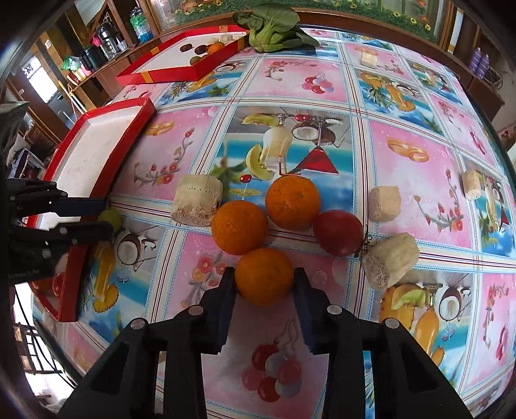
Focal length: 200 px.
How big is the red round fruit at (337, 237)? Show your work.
Physical span ≈ 2.9 cm
Edges: (337, 209), (337, 256)
Span in pixels = 256 − 209 = 47 px
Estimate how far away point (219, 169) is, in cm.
16.7
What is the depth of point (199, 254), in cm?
14.1
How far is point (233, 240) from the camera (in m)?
0.116
